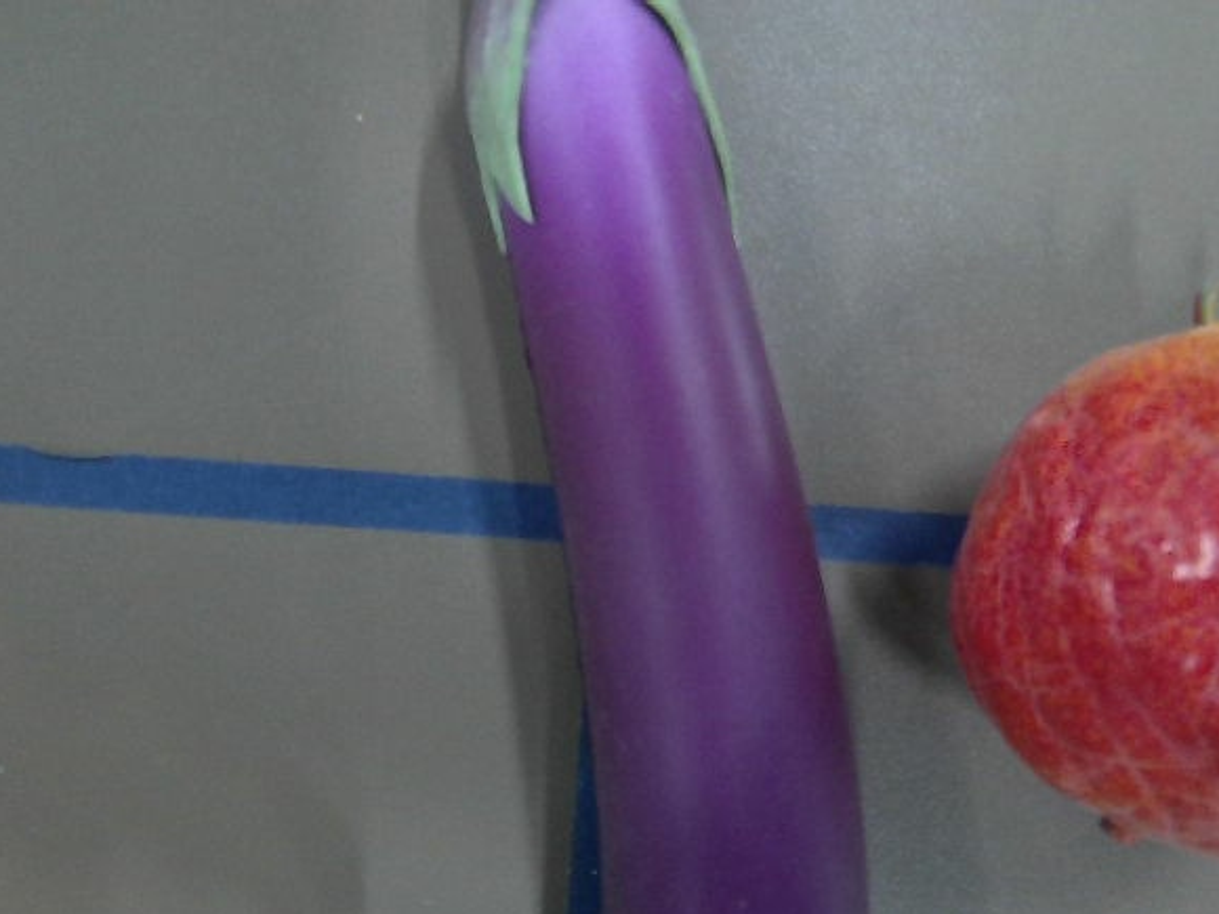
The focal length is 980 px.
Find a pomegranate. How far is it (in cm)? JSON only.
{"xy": [1112, 562], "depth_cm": 12.4}
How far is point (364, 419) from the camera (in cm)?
17.2
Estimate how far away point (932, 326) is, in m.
0.180
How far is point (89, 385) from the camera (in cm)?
16.9
